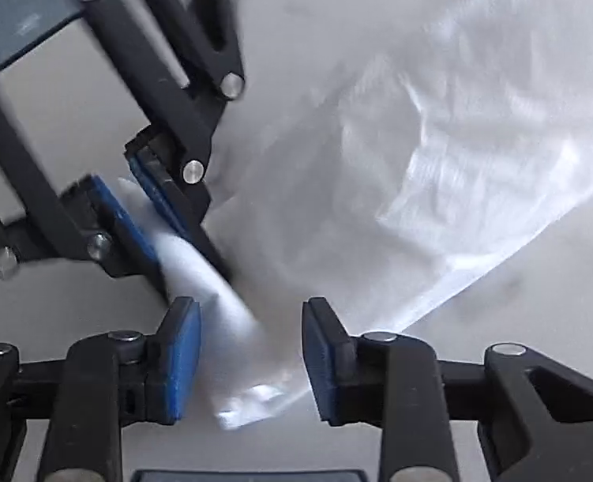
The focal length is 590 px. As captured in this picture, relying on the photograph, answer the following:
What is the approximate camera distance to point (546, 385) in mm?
88

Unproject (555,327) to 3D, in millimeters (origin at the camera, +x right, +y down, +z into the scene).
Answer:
(97, 34, 204)

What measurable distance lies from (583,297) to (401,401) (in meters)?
0.155

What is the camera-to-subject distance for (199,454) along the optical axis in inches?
8.79

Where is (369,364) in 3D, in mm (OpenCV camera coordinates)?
(13, 22, 104)

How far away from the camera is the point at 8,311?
270 mm

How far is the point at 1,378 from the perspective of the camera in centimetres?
8.0

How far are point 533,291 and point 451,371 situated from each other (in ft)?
0.421

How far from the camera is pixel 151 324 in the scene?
24.8cm

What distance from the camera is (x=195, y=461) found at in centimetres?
22.3

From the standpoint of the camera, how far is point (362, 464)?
0.680ft

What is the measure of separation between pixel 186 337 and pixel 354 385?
0.116ft

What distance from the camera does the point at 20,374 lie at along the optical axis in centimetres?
8.8

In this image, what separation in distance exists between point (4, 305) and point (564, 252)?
25.9 centimetres

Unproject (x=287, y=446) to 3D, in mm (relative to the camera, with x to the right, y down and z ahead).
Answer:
(-2, 79, 217)

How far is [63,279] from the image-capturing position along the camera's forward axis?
268 millimetres
